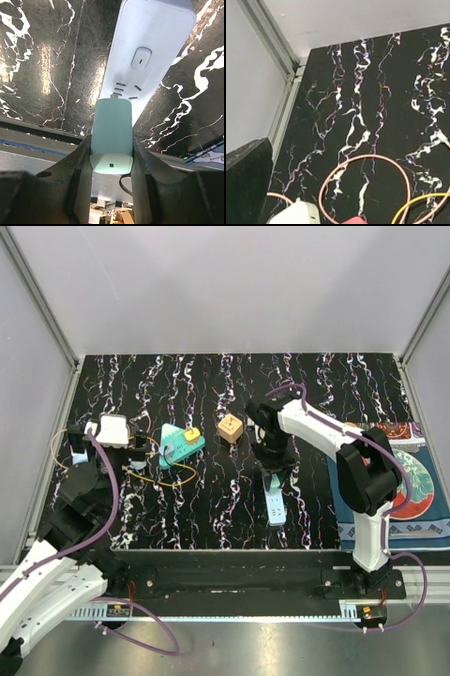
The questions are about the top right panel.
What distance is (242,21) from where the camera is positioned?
0.707 meters

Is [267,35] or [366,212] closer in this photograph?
[366,212]

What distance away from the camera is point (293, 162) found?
60.8cm

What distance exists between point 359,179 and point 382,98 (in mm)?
151

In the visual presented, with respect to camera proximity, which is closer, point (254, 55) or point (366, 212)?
point (366, 212)

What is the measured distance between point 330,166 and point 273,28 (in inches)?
12.48

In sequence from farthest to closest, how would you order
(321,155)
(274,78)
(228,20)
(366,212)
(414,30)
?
1. (274,78)
2. (414,30)
3. (228,20)
4. (321,155)
5. (366,212)

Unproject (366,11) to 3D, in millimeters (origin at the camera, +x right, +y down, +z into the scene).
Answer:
(53, -182, 715)

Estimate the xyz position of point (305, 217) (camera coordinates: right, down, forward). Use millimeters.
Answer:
(-30, 104, 402)

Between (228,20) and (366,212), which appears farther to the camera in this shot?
(228,20)

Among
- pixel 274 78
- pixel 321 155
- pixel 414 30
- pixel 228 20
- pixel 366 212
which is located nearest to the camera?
pixel 366 212

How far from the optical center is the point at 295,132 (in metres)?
0.653

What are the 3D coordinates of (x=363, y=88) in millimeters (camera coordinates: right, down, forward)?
(43, -40, 666)

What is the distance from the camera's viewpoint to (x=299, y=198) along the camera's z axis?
1.828 ft

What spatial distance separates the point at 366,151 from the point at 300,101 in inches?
7.21

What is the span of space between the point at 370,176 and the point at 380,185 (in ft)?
0.074

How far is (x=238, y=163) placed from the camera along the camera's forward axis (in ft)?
0.405

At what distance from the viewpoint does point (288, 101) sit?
2.433 feet

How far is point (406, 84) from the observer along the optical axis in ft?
2.077

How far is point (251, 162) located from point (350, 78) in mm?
568

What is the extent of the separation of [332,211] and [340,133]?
0.431 feet

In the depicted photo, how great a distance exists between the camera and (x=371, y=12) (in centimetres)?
71.5

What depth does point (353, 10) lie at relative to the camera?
0.718 metres
